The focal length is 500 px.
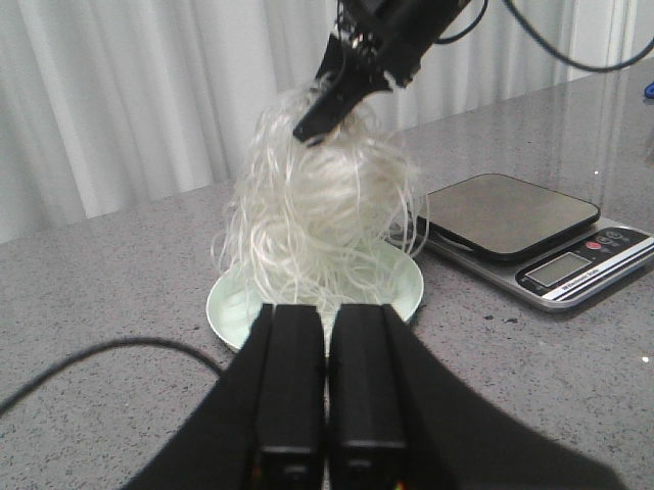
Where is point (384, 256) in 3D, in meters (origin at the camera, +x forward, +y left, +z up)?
(0.447, -0.051, -0.031)

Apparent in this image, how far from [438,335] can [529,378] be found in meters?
0.072

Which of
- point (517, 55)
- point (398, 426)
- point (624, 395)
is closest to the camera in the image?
point (398, 426)

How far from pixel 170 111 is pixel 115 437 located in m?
0.479

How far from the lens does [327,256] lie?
0.373 m

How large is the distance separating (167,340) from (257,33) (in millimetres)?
478

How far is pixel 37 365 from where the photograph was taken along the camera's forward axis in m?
0.419

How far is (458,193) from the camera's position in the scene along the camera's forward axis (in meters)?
0.526

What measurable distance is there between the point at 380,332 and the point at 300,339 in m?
0.017

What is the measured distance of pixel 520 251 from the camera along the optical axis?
1.367 feet

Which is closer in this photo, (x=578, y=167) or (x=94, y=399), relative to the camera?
(x=94, y=399)

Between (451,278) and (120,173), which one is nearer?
(451,278)

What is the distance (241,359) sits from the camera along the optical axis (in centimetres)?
9.2

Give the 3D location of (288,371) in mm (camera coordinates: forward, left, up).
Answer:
(90, 7, -27)

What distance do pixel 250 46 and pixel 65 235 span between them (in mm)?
364

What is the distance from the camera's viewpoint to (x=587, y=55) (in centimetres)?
111.2

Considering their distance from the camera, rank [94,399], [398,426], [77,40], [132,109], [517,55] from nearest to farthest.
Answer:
[398,426]
[94,399]
[77,40]
[132,109]
[517,55]

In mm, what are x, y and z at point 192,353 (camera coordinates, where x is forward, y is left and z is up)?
(407, 109, -106)

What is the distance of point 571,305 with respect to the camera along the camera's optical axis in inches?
14.65

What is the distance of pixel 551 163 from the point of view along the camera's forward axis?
66.5 cm

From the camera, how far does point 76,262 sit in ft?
1.924

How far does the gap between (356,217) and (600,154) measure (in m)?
0.471

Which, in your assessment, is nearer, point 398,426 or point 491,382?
point 398,426
